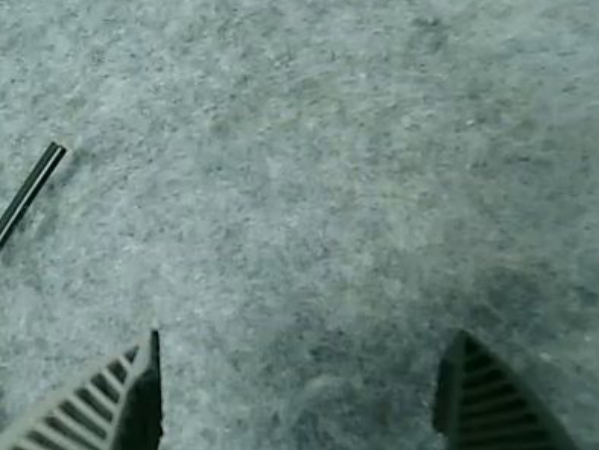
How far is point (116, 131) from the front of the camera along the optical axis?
20.7cm

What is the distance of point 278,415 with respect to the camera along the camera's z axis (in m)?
0.166

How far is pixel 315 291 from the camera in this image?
0.177m

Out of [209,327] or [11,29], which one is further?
[11,29]

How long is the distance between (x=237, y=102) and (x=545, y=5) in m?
0.089

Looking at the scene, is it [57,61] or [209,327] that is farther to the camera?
[57,61]

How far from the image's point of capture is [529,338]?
0.164 meters

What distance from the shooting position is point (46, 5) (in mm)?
234

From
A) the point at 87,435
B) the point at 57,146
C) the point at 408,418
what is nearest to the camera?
the point at 87,435

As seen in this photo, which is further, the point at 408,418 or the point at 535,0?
the point at 535,0

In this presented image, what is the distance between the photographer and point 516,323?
6.54 inches

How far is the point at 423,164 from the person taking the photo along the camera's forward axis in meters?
0.186

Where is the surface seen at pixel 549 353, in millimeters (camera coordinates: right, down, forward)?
(56, 29, 162)

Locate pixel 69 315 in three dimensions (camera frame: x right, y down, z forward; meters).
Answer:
(-0.064, 0.025, 0.185)

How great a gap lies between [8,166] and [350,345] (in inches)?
4.77

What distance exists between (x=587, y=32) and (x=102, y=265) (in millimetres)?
147

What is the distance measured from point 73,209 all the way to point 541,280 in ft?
0.422

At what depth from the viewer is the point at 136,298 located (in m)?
0.184

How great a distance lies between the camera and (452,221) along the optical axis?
179 millimetres

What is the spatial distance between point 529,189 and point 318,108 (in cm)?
6.1

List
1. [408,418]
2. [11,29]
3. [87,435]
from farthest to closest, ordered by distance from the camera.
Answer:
[11,29] > [408,418] > [87,435]

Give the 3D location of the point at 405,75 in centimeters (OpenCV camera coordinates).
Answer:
(3.0, -4.2, 19.8)
